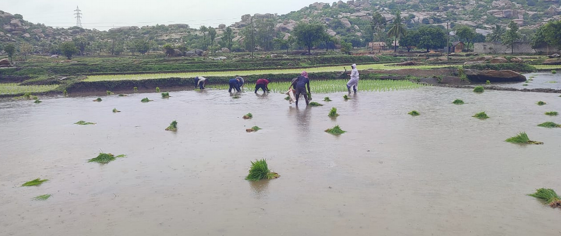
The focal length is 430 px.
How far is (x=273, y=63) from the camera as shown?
149ft

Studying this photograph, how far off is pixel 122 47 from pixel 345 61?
151 feet

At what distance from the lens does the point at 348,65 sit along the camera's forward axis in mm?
45969

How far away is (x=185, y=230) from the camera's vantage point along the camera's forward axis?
5617 mm

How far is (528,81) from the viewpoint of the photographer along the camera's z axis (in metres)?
24.8

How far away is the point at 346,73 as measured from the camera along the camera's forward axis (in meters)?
30.1

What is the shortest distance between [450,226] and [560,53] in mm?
55636

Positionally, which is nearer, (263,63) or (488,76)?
(488,76)

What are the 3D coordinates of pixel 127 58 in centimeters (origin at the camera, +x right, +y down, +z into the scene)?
(-2091, -807, 5844)

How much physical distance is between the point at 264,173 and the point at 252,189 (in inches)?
22.3

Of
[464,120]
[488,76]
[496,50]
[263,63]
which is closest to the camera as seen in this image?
[464,120]

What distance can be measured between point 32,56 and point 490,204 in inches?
2847

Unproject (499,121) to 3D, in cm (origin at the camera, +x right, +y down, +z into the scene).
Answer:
(651, 11, 1272)

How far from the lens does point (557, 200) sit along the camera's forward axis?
234 inches

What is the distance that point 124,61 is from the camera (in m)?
52.4

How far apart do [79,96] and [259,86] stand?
10957 mm

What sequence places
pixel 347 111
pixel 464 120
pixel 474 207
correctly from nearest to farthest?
pixel 474 207 < pixel 464 120 < pixel 347 111

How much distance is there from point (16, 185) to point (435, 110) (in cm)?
1270

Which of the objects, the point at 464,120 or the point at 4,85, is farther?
the point at 4,85

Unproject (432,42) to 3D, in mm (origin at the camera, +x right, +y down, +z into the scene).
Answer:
(26181, -12997, 73938)

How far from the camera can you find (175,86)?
95.6 feet

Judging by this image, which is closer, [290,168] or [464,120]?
[290,168]

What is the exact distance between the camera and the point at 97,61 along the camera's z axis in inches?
2016
